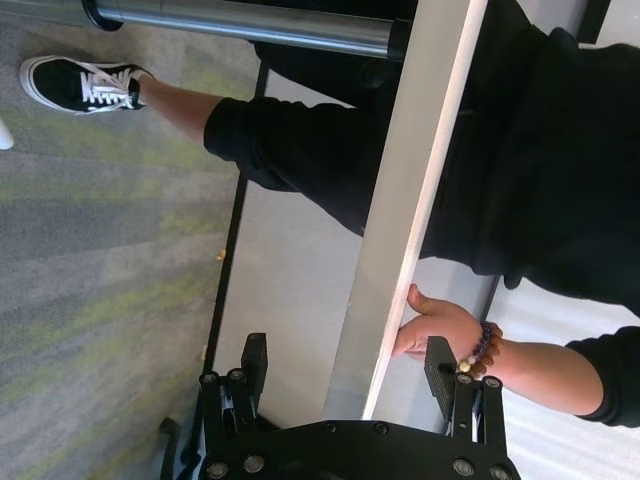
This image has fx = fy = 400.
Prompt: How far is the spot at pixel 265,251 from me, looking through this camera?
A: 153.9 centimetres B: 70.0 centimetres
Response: A

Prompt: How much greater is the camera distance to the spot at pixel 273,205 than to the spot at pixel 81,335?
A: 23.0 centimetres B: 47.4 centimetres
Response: B

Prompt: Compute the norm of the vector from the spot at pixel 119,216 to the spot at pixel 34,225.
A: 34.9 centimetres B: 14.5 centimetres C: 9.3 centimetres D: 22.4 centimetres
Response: D

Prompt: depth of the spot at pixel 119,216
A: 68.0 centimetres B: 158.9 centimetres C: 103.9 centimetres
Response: C

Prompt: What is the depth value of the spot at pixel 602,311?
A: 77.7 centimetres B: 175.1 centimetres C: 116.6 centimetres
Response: C

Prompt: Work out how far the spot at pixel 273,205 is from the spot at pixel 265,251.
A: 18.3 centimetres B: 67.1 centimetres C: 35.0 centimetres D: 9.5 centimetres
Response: A

